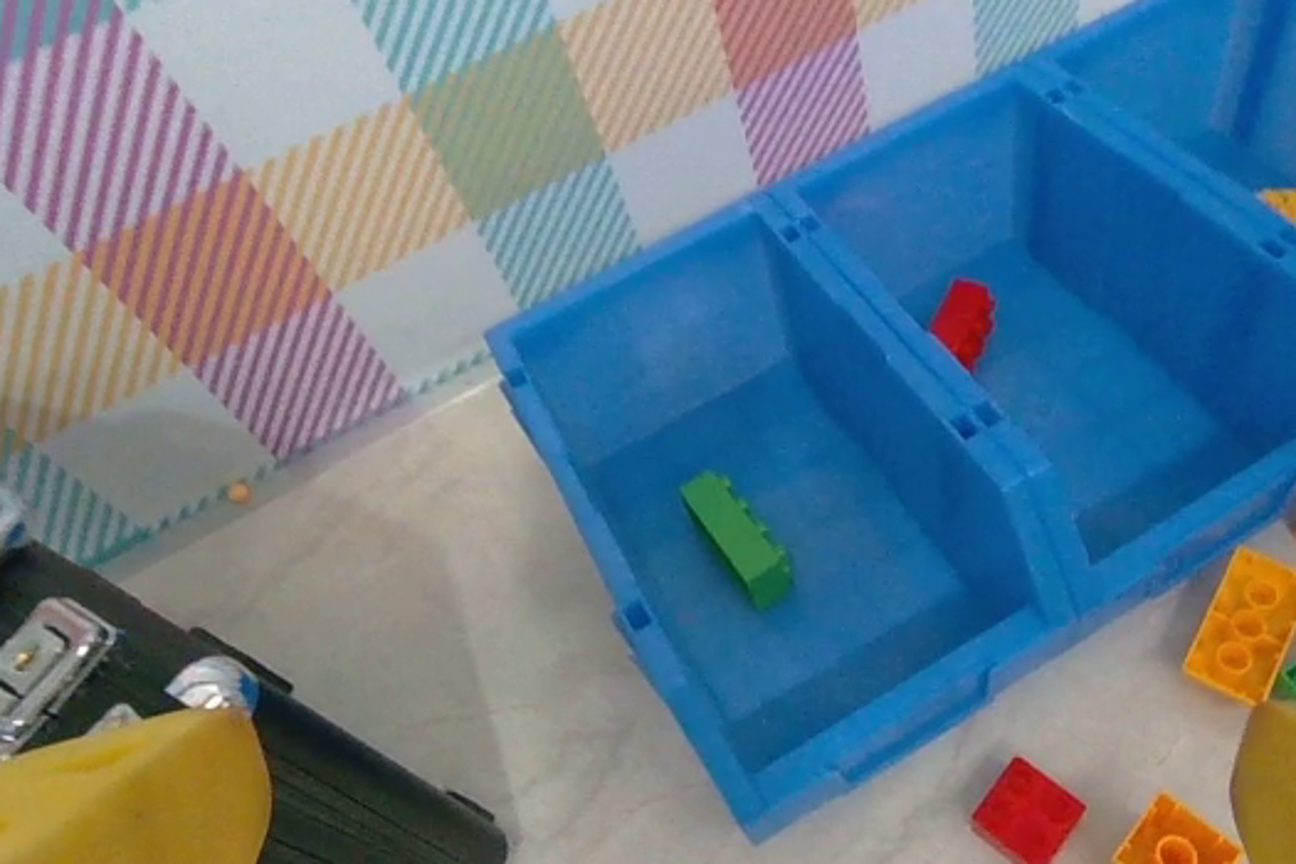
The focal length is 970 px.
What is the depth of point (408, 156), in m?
0.514
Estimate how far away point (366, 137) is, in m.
0.496
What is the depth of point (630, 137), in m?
0.571
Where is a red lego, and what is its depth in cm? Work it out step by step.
Position in the image: (1030, 815)
Opposite edges: (1003, 849), (1053, 782)
Size in the image = sqrt((1053 - 1003)^2 + (849 - 782)^2) = 84 px
Actual size: about 3.2 cm
Distance from the camera = focal length * actual size / size in the image = 970 * 3.2 / 84 = 37.0 cm
